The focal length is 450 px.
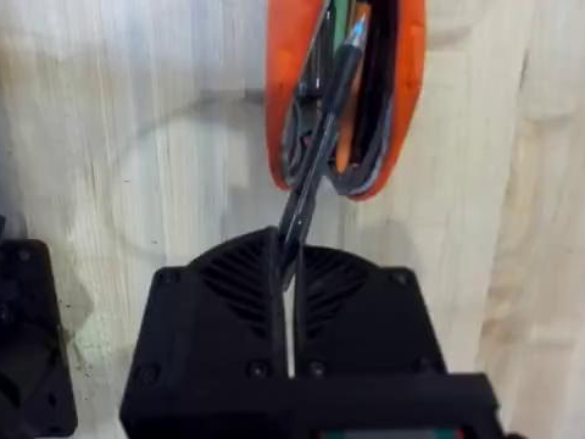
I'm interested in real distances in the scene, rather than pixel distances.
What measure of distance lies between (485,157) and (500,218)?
0.06 meters

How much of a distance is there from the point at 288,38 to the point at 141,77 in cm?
14.1

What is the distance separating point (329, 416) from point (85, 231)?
322mm

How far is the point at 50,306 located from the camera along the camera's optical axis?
380 mm

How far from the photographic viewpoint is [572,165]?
0.37 m

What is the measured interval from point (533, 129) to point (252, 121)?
222 mm

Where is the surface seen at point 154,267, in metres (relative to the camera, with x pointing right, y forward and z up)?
(-0.119, 0.381, -0.041)

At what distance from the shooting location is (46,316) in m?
0.38

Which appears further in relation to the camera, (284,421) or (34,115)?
(34,115)

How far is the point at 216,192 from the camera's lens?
1.186 ft

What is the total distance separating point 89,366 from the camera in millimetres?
411

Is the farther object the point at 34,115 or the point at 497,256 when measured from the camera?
the point at 497,256

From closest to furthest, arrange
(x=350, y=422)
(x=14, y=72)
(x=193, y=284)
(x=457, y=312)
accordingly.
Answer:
(x=350, y=422)
(x=193, y=284)
(x=14, y=72)
(x=457, y=312)

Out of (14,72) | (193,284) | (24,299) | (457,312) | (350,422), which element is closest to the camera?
(350,422)

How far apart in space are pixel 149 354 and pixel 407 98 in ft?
0.63

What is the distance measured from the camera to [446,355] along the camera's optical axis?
42.1 centimetres

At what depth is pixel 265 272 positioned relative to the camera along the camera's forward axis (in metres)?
0.16

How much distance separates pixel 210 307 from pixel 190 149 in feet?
0.75

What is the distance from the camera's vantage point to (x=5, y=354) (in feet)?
1.12

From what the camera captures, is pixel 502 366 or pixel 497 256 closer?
pixel 497 256

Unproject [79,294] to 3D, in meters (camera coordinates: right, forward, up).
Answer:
(-0.186, 0.386, -0.065)

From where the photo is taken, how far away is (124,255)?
0.38m

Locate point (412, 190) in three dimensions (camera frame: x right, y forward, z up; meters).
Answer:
(0.099, 0.369, 0.024)
